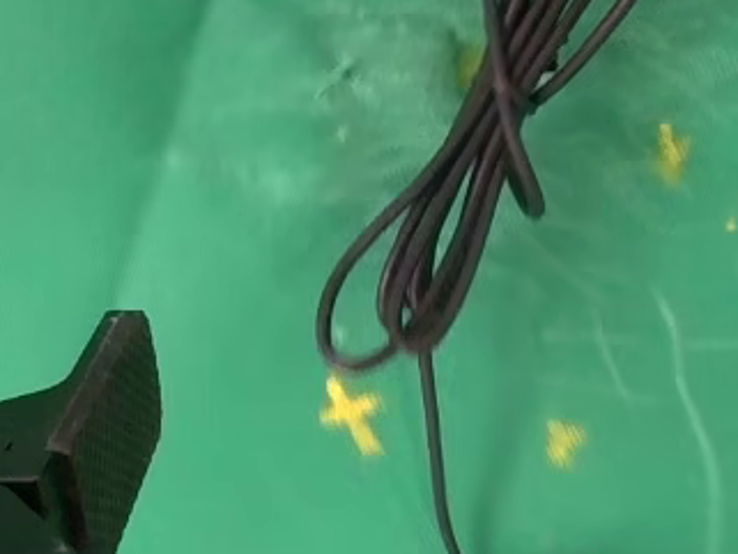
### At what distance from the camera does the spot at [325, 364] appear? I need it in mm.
about 232 millimetres

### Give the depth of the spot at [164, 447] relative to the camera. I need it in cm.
about 22.9 centimetres

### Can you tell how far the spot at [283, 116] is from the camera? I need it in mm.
about 216 millimetres

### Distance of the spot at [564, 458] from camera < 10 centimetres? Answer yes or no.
no

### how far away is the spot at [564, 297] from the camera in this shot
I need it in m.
about 0.240 metres

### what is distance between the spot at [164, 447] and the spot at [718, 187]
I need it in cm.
about 14.5 centimetres

